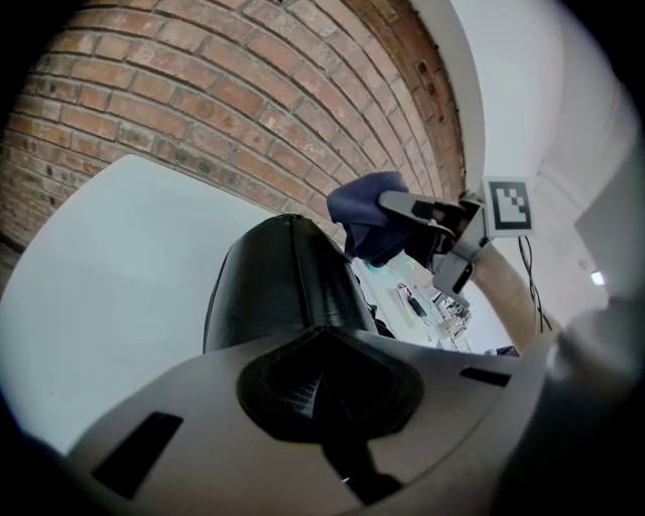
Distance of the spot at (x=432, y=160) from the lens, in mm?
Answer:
473 mm.
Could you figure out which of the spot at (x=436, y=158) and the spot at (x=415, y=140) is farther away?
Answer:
The spot at (x=436, y=158).
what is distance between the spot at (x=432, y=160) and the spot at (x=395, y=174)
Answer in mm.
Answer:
515 mm.
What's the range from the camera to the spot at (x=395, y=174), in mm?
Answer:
191 mm.
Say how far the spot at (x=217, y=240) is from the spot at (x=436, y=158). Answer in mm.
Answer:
785 mm.
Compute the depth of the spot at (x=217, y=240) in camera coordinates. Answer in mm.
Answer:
242 mm.
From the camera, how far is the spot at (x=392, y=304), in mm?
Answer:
606 mm.
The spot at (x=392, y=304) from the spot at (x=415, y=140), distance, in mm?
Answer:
641 mm.
